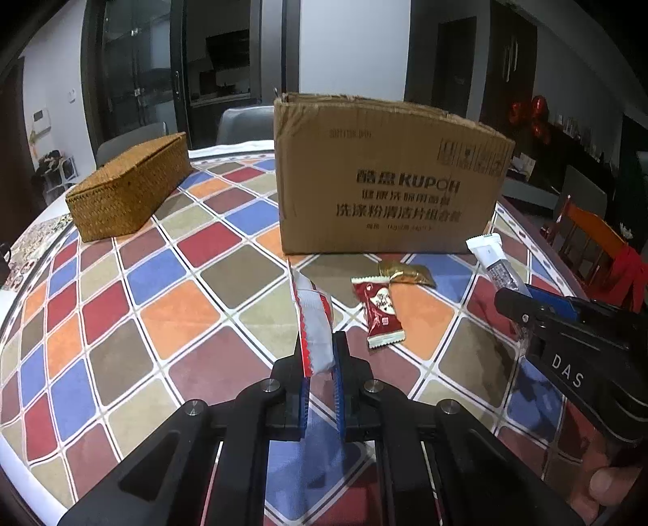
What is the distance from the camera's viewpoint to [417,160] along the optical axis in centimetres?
18.3

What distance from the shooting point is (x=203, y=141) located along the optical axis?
281.6cm

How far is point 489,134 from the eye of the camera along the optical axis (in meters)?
0.158

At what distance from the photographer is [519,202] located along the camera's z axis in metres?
1.948

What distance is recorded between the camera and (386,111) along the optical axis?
0.501ft

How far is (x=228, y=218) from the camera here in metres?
0.308

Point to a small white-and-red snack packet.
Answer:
(314,323)

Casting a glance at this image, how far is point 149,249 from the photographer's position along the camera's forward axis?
26.3 cm

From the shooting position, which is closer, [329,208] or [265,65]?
[329,208]

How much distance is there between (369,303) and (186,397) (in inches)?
6.15

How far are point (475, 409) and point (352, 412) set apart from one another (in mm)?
139

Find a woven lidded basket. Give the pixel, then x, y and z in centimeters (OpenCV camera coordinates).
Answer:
[129,189], at (-27.0, -12.1, 26.1)

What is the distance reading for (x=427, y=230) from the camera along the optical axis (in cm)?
23.8

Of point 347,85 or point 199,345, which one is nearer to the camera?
point 199,345

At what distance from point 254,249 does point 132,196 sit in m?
0.216

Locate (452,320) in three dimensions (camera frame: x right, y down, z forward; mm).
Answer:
(117, 41, 199)

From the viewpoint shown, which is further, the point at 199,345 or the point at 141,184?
the point at 141,184

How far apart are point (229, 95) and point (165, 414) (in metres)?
3.536

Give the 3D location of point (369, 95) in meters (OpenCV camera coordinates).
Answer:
(0.269, -0.985, 1.086)
